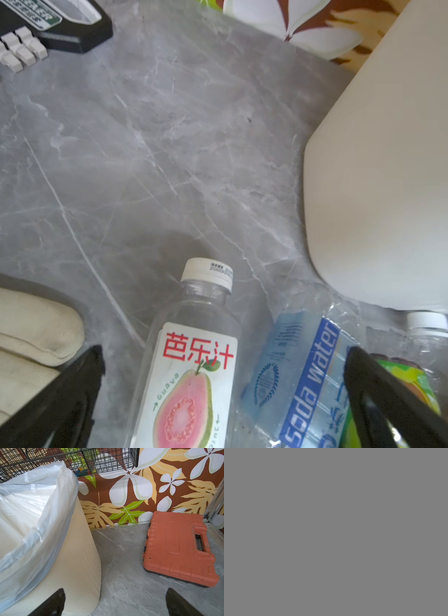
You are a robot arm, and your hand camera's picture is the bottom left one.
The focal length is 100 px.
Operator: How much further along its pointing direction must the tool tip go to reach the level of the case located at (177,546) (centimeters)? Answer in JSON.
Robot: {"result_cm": 21.9}
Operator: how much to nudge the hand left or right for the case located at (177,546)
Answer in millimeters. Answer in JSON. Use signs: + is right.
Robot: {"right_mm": 206}
